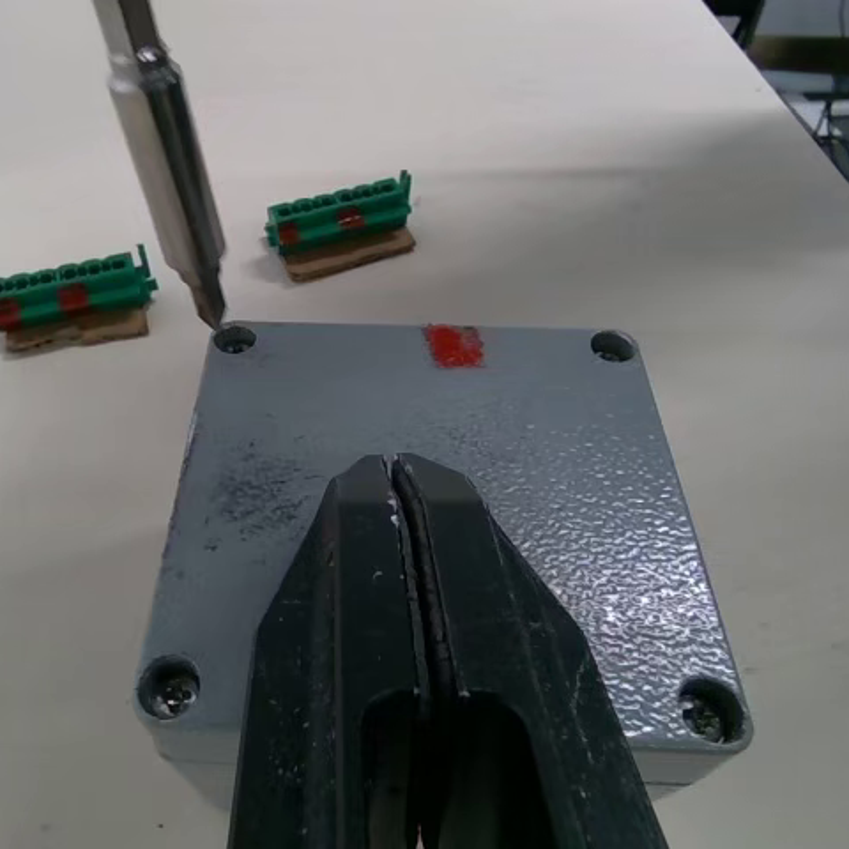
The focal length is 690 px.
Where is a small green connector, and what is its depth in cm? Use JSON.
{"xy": [375, 207], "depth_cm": 21.9}
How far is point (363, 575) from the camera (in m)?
0.07
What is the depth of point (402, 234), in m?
0.23
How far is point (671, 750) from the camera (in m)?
0.08
